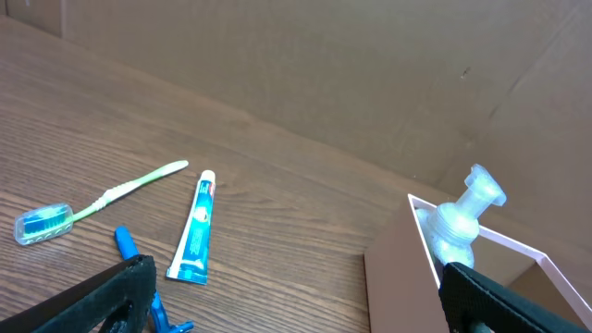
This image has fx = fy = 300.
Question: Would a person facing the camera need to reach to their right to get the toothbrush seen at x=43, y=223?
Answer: yes

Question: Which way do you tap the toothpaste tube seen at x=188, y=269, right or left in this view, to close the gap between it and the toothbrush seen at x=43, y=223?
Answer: left

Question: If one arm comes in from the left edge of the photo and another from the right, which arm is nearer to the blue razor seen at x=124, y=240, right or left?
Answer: left

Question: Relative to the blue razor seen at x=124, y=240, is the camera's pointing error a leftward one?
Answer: no

